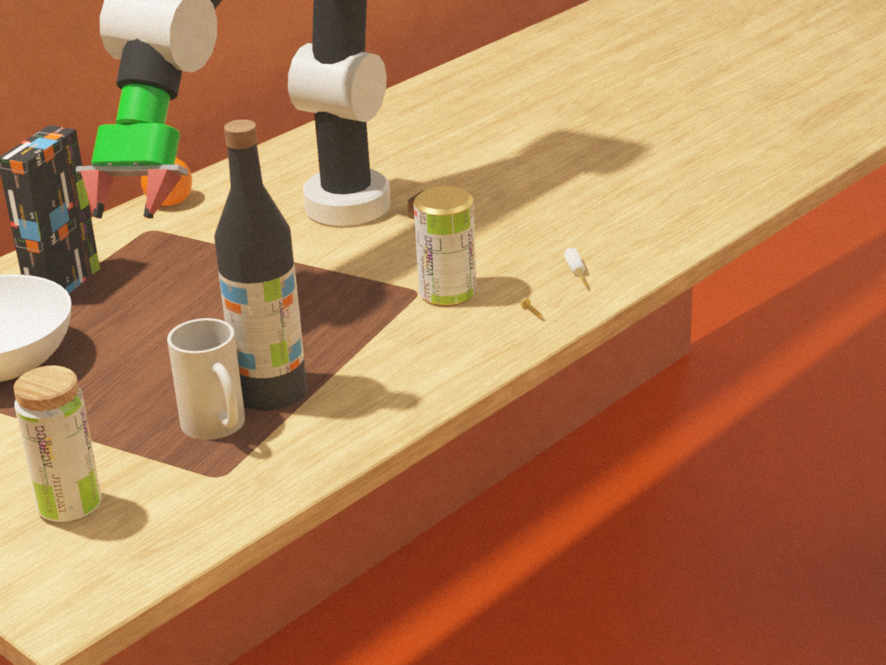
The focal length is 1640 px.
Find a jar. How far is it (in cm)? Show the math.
Position in the image: (57, 444)
Opposite edges: (42, 367), (72, 521)
Size in the image = sqrt((72 - 42)^2 + (521 - 367)^2) = 157 px
Actual size: about 14.8 cm
Distance from the camera = focal length * actual size / size in the image = 1640 * 14.8 / 157 = 154.6 cm
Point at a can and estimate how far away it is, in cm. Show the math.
Position in the image: (445, 245)
Opposite edges: (442, 186), (449, 305)
Size in the image = sqrt((449 - 442)^2 + (305 - 186)^2) = 119 px
Actual size: about 13.4 cm
Distance from the camera = focal length * actual size / size in the image = 1640 * 13.4 / 119 = 184.7 cm
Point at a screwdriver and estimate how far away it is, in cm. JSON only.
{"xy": [575, 263], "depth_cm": 189.9}
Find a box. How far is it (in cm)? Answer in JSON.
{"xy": [50, 208], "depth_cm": 185.9}
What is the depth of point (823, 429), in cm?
326.6
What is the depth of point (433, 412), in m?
1.68
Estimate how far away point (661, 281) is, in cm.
188.5
